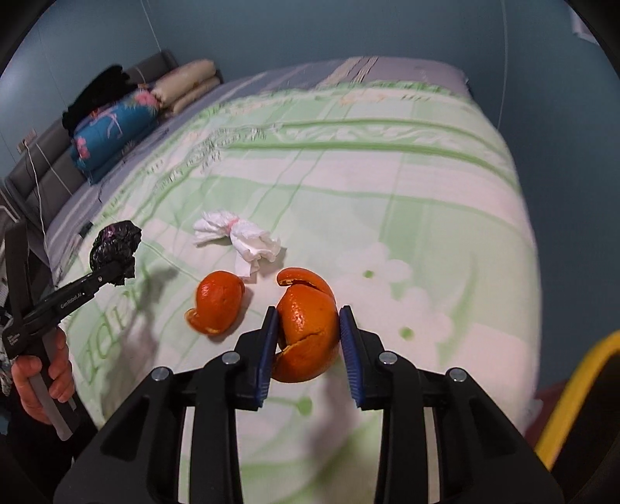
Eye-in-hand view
the spot at (396, 387)-the bag at (116, 244) closer to camera	The spot at (396, 387)
depth to the white tissue wad at (240, 239)	243 mm
camera-to-spot at (307, 178) distance	325 mm
measured depth of the spot at (502, 256)	171 mm
3D dist the white tissue wad at (240, 239) to the bag at (116, 244)	152 mm
the spot at (430, 393) distance from lens	61 mm
